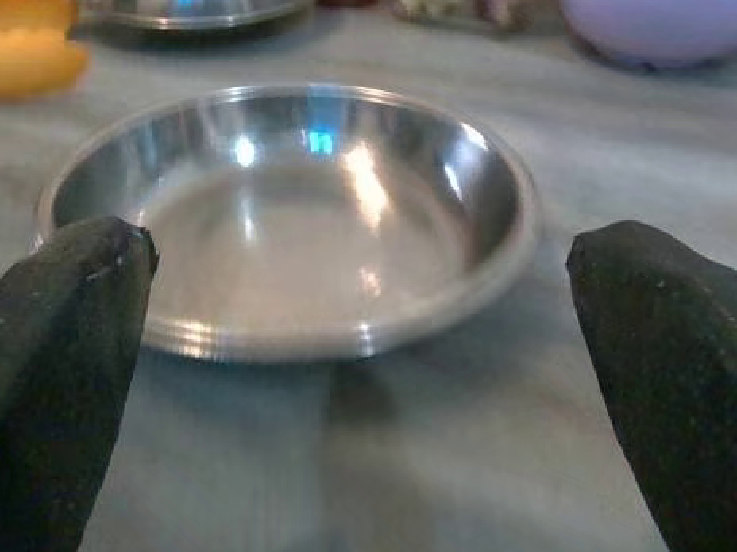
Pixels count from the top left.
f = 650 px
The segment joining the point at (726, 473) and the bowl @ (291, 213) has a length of 17.6 cm.
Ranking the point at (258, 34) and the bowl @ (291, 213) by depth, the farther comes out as the point at (258, 34).
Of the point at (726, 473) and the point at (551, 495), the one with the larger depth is the point at (551, 495).
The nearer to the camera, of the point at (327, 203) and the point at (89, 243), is the point at (89, 243).
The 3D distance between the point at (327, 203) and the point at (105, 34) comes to 25.7 cm.
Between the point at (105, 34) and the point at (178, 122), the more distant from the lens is the point at (105, 34).
